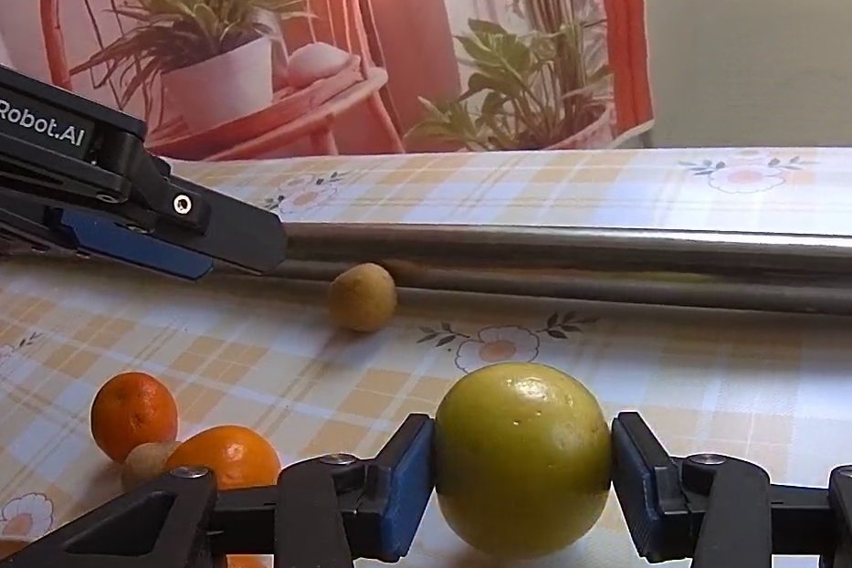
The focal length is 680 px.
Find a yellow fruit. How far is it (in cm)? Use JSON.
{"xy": [364, 295], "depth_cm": 26.4}
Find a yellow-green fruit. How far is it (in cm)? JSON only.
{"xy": [521, 436], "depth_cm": 12.4}
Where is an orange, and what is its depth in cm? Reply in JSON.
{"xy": [136, 411], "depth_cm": 21.4}
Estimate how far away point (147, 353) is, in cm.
29.4
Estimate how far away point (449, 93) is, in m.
0.945
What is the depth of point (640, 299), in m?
0.242
